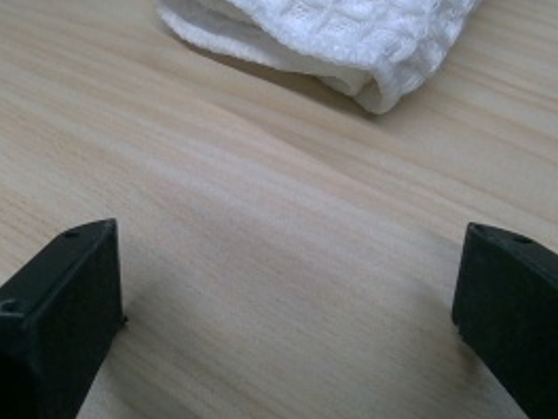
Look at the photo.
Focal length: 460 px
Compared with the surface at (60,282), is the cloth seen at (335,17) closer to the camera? no
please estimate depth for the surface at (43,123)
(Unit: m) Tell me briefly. The surface at (43,123) sits 0.125 meters from the camera.
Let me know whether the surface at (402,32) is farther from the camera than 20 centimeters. no
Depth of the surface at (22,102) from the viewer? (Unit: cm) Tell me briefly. From the lens, the surface at (22,102) is about 12.9 centimeters away.
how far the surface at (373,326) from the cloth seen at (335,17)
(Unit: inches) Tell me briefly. The distance from the surface at (373,326) to the cloth seen at (335,17) is 3.0 inches.
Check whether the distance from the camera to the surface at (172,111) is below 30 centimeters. yes
